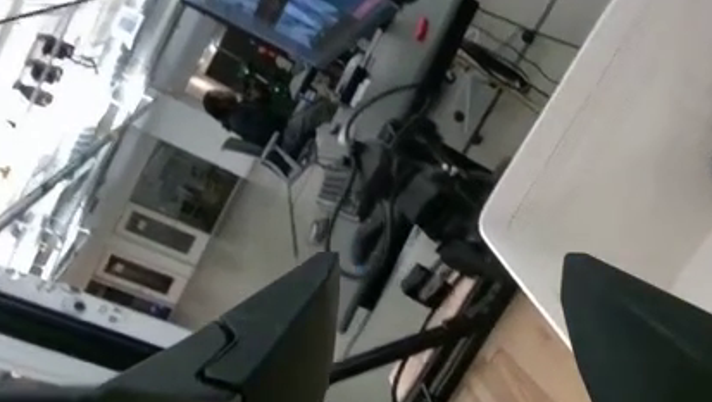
Estimate depth: point column 633, row 21. I need it in centimetres. -> 44.8 centimeters.
which one is more distant point column 324, row 12 or point column 135, row 6 -> Point column 135, row 6.
Which is further into the scene, point column 368, row 7 or point column 135, row 144? -> Point column 135, row 144.
Let me know the depth of point column 345, row 344. I need it in centimetres. -> 116.0 centimeters.
Measure how far point column 135, row 6 and point column 633, row 21 are from each other. I need it in centimetres. -> 506.3 centimeters.
